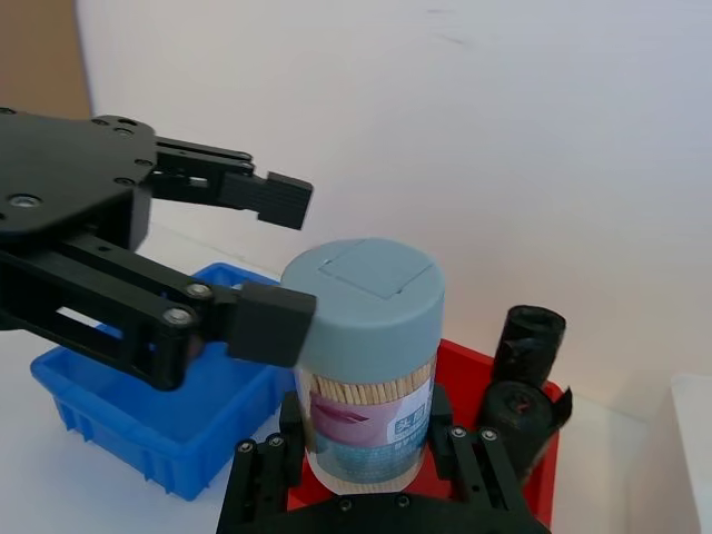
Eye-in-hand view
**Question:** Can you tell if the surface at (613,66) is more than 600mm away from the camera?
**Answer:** No.

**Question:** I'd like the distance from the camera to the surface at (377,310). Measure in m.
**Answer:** 0.111m.

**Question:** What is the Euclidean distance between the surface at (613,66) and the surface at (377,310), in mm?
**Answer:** 397mm.

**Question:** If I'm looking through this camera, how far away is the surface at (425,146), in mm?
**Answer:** 488mm.

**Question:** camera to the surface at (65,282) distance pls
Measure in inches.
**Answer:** 3.5in.

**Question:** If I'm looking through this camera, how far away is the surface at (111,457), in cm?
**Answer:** 37.8cm.

